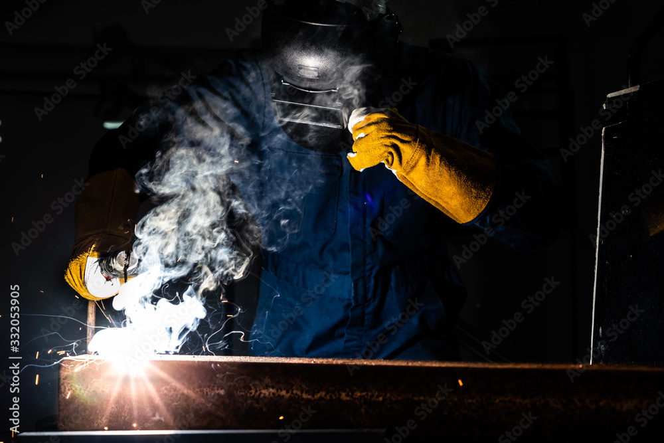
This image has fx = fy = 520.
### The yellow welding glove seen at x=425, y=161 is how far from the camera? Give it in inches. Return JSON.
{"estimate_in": 34.7}

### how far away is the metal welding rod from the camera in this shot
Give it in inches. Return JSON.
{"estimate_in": 37.7}

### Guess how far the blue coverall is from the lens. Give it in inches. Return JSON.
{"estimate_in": 40.3}

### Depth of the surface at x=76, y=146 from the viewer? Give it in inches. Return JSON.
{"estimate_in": 58.9}

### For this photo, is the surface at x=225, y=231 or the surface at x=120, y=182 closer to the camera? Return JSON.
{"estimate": "surface at x=120, y=182"}

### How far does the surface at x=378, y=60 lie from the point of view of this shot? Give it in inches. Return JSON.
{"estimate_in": 36.2}

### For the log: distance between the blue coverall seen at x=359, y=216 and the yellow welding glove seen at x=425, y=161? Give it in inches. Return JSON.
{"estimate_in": 7.8}

